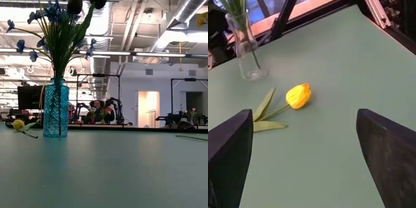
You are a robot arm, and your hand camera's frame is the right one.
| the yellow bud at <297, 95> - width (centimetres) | 4.8 |
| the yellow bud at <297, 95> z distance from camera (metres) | 0.395 |
